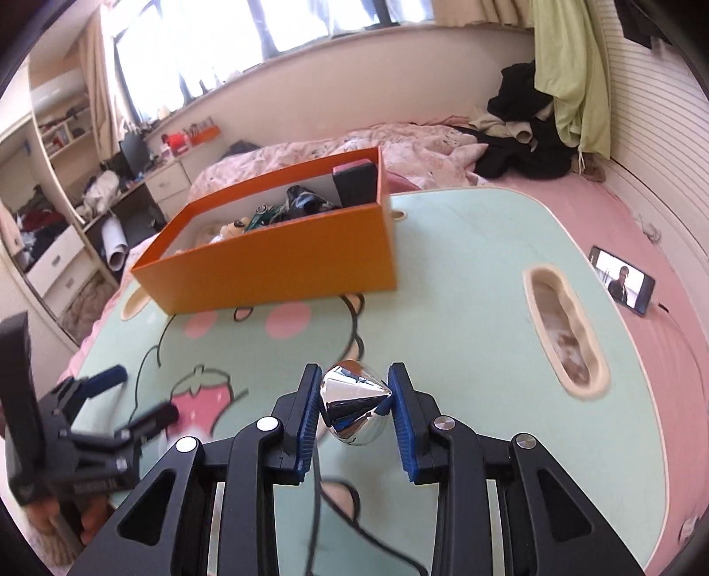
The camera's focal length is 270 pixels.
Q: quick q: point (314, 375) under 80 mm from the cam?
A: No.
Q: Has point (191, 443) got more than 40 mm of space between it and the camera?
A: Yes.
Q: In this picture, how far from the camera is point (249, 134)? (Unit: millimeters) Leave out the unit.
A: 1285
